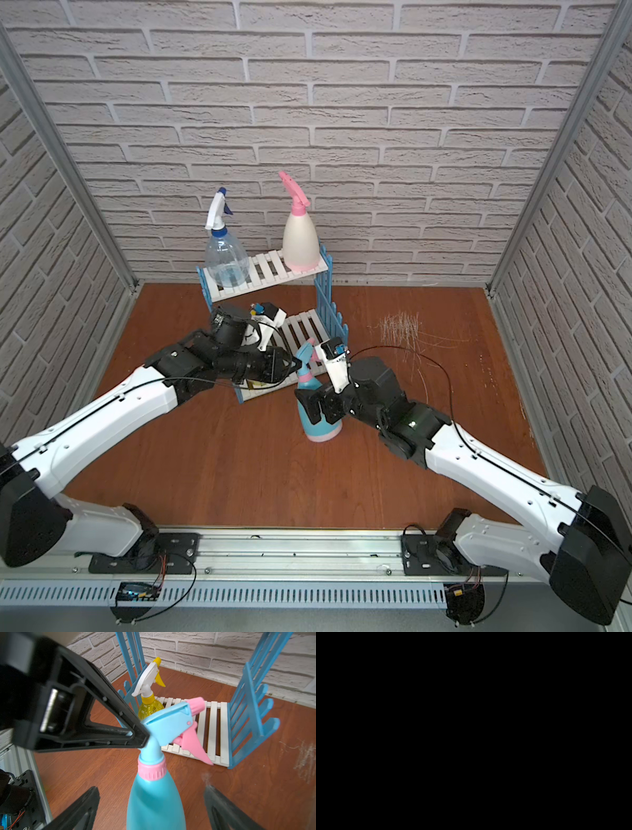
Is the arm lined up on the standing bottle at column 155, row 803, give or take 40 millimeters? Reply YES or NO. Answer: YES.
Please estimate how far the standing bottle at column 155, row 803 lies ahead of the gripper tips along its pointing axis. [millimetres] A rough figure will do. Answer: Roughly 9 millimeters.
